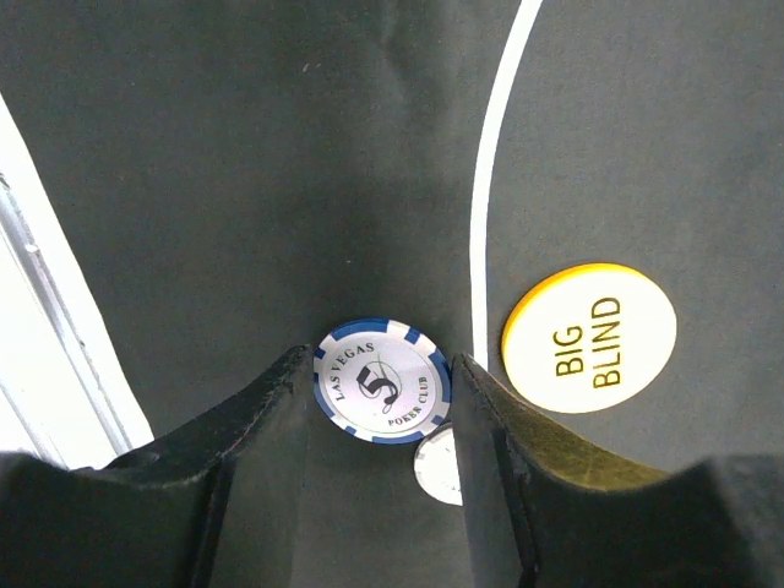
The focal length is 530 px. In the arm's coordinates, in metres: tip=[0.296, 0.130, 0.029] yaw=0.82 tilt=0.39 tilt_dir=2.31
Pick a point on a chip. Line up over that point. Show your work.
Chip: at (379, 364)
Spot straight below the gripper: (381, 361)
Gap right in the picture ≈ -0.001 m
Gap up in the picture ≈ 0.004 m
Picture right, in the arm's axes = (cos(yaw), sin(yaw)) = (cos(0.82), sin(0.82)) = (0.682, 0.731)
Picture up, in the arm's axes = (-sin(yaw), cos(yaw)) = (-0.731, 0.682)
Move = gap right × picture right + gap up × picture up = -0.001 × (0.682, 0.731) + 0.004 × (-0.731, 0.682) = (-0.004, 0.002) m
Goal = tip + move = (0.296, 0.130) + (-0.004, 0.002) = (0.292, 0.132) m
Distance to move = √((-0.004)² + 0.002²) = 0.004 m
Already lined up (within 0.02 m)? 0.004 < 0.02, so yes
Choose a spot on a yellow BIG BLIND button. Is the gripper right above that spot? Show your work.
Yellow BIG BLIND button: at (588, 339)
Spot straight below the gripper: (381, 361)
Gap right in the picture ≈ 0.060 m
Gap up in the picture ≈ 0.003 m
Picture right, in the arm's axes = (cos(yaw), sin(yaw)) = (cos(0.82), sin(0.82)) = (0.682, 0.731)
Picture up, in the arm's axes = (-sin(yaw), cos(yaw)) = (-0.731, 0.682)
Move = gap right × picture right + gap up × picture up = 0.060 × (0.682, 0.731) + 0.003 × (-0.731, 0.682) = (0.039, 0.046) m
Goal = tip + move = (0.296, 0.130) + (0.039, 0.046) = (0.335, 0.176) m
Distance to move = √(0.039² + 0.046²) = 0.060 m
Lined up (within 0.02 m)? 0.060 ≥ 0.02, so no
